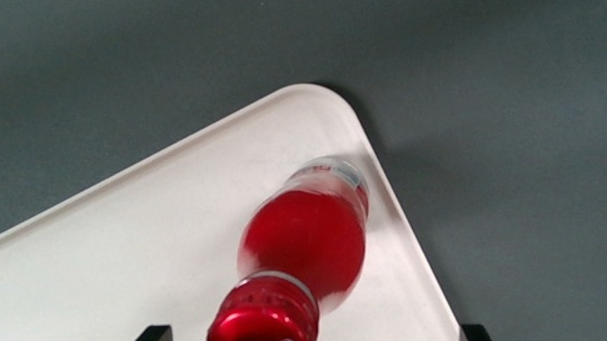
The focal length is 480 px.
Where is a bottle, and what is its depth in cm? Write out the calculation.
Location: (303, 242)
Edges: (240, 250), (340, 300)
Apparent span = sqrt((340 - 240)^2 + (300 - 250)^2) = 112 px
Real span: about 4.1 cm
Distance = focal length * real span / apparent span = 480 * 4.1 / 112 = 17.6 cm
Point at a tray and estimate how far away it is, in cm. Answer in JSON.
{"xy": [39, 306], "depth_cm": 31.7}
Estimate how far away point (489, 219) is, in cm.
30.3
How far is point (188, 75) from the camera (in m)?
0.293
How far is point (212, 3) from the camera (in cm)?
28.7
